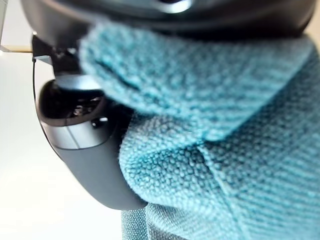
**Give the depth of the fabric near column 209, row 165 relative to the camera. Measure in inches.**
Roughly 2.0 in from the viewpoint.

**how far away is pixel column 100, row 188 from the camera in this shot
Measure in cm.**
It's about 7.2 cm away.

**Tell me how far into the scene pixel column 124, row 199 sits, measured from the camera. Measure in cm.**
That's 7.4 cm.

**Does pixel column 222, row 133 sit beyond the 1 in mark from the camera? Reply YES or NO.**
YES

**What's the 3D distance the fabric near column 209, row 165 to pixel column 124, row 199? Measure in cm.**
About 4.7 cm apart.

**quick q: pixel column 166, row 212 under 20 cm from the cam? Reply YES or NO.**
YES

